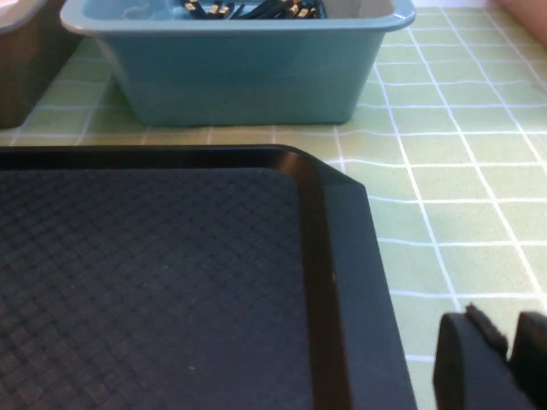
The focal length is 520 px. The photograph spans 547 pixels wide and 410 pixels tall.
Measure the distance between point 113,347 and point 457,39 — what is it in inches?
15.81

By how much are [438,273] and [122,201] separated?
19.3 centimetres

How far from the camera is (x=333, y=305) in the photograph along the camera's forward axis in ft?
0.789

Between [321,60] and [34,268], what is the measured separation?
0.210m

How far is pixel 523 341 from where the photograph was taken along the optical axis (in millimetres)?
104

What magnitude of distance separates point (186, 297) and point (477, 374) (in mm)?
199

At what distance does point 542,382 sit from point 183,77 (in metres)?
0.291

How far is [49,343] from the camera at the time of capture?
253 mm

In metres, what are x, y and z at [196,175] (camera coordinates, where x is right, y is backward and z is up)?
(-0.049, -0.337, 0.019)

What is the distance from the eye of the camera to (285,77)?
0.343 m

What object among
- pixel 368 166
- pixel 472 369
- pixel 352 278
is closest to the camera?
pixel 472 369

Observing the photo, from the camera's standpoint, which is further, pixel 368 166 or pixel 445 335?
pixel 368 166

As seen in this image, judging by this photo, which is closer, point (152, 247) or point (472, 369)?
point (472, 369)

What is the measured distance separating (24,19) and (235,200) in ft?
0.609

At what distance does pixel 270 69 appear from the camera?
13.28 inches

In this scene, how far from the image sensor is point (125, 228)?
30.7 cm

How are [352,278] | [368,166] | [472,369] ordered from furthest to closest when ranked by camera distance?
1. [368,166]
2. [352,278]
3. [472,369]

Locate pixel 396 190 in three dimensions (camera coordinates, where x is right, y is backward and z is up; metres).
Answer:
(0.079, -0.327, 0.009)

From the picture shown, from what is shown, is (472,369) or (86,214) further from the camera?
(86,214)

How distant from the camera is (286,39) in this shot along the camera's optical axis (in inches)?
12.50

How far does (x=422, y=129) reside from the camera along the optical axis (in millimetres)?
373

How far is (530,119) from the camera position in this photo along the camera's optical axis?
368mm

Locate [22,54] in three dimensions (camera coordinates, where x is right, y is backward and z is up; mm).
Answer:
(-175, -375, 105)
